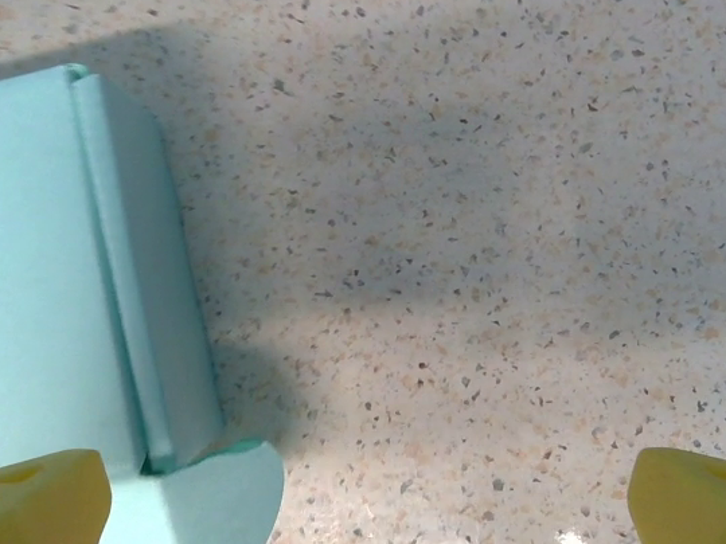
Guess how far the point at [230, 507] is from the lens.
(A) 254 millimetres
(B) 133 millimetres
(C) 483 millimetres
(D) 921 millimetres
B
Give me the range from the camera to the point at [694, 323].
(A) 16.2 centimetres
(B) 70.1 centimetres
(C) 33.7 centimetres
A
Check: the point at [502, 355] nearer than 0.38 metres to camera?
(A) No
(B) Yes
B
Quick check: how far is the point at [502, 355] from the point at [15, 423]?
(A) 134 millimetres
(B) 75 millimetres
A
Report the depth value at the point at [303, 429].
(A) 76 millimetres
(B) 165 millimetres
B
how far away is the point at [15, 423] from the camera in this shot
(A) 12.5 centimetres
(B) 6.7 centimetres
A
